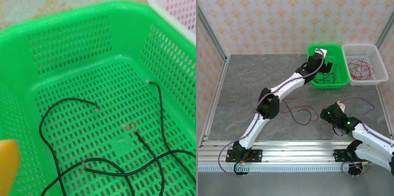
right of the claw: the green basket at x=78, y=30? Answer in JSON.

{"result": false}

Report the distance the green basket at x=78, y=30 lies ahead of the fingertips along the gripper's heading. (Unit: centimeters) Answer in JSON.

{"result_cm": 25.0}

